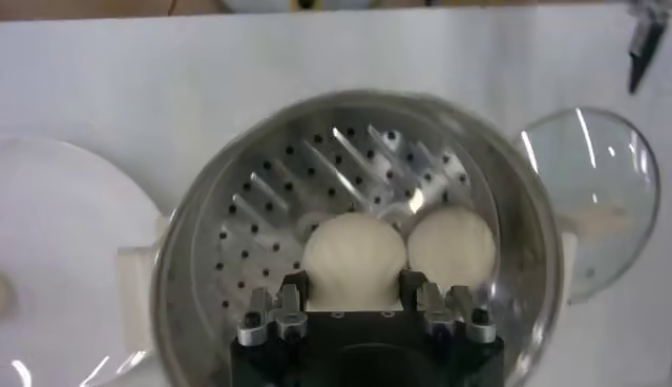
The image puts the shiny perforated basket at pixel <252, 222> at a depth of 29.3 cm.
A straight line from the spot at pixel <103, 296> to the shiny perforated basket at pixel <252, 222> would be 27.5 cm long.
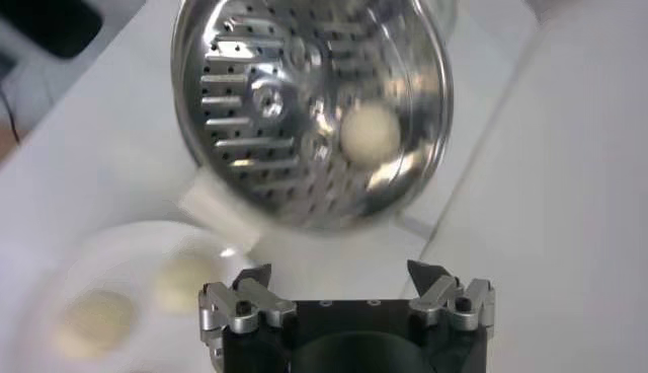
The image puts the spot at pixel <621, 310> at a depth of 74.4 cm.
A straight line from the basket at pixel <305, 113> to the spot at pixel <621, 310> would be 85.2 cm long.
